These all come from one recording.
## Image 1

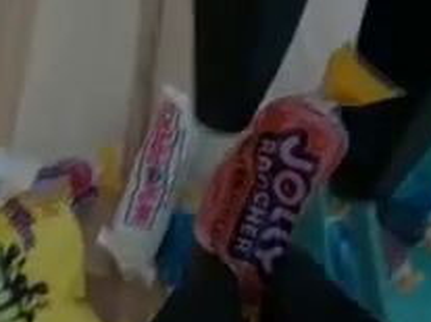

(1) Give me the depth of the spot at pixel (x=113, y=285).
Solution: ~23.3 cm
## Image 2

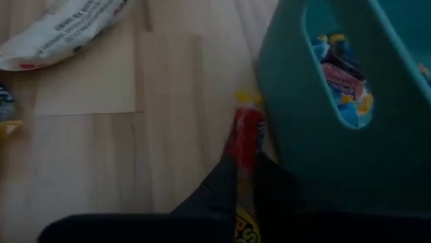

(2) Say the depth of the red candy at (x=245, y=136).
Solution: ~11.0 cm
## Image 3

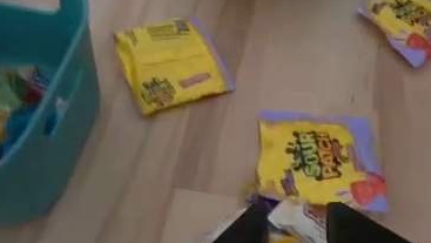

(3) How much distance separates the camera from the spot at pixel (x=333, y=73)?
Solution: ~30.2 cm
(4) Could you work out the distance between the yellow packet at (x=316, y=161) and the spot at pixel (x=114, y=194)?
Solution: ~13.2 cm
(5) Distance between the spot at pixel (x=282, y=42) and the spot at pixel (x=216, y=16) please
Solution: ~6.1 cm
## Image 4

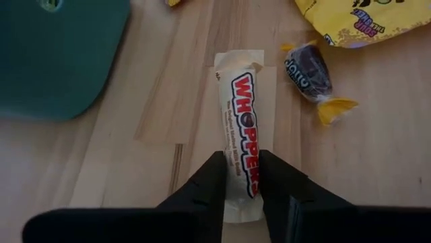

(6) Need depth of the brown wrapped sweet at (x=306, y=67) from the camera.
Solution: ~11.1 cm
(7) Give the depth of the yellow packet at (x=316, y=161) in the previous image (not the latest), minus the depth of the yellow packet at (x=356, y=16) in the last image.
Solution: 13.0 cm
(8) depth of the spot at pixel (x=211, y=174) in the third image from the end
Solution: ~8.2 cm
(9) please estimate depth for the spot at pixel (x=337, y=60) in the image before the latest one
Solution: ~31.0 cm
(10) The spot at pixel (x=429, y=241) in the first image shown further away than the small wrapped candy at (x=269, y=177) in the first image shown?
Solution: yes
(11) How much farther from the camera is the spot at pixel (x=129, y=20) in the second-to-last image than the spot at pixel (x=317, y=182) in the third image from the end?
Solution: 24.2 cm
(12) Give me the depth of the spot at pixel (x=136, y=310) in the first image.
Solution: ~23.3 cm
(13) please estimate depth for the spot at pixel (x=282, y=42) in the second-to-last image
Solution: ~31.9 cm
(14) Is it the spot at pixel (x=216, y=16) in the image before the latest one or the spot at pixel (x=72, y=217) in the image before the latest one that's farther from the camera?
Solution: the spot at pixel (x=216, y=16) in the image before the latest one
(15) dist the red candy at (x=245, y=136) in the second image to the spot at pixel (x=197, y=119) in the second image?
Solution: ~2.7 cm
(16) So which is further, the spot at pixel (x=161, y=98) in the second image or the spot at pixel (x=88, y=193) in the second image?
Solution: the spot at pixel (x=161, y=98) in the second image
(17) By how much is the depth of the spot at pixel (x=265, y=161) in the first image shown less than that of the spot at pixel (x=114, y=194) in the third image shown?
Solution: 15.1 cm
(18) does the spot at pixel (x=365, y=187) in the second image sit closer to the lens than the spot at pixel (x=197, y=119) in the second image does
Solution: yes
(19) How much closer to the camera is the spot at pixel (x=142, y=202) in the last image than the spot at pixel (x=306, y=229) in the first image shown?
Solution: 11.3 cm
